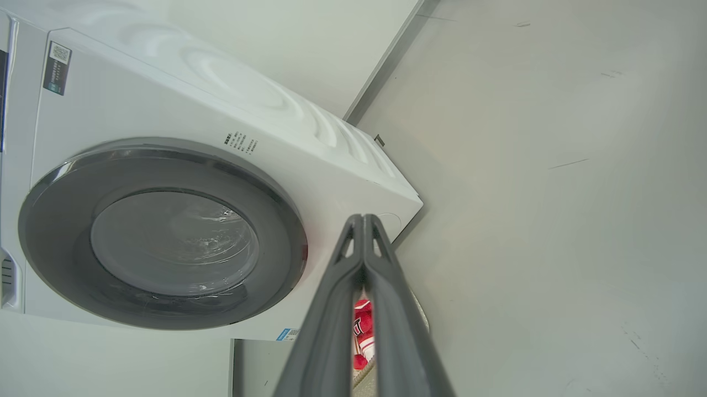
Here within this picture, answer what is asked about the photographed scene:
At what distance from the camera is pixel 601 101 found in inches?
16.24
